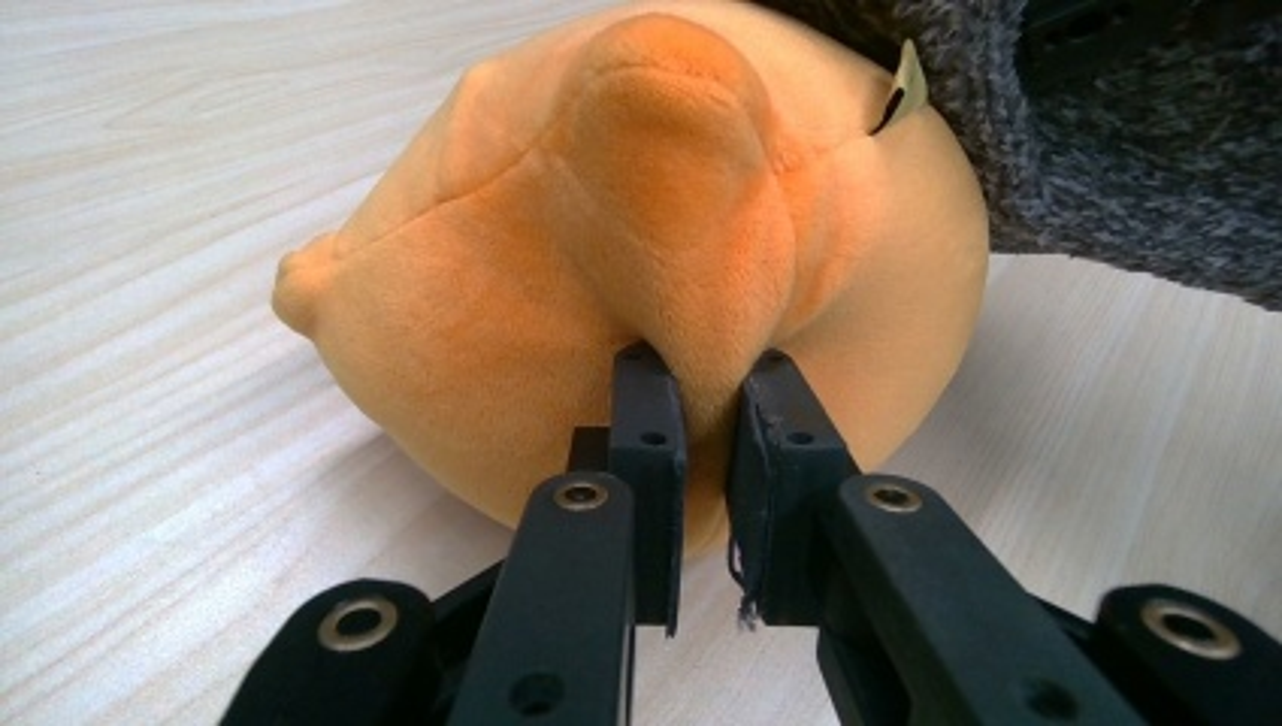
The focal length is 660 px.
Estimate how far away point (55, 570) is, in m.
0.134
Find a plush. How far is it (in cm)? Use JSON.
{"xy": [678, 183], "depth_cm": 8.7}
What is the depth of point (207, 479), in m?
0.152
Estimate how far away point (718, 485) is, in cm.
10.0
